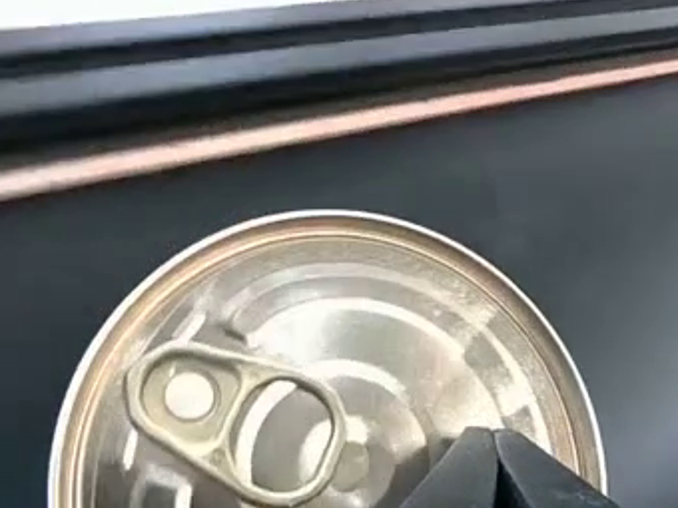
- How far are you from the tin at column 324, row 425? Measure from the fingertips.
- 31mm
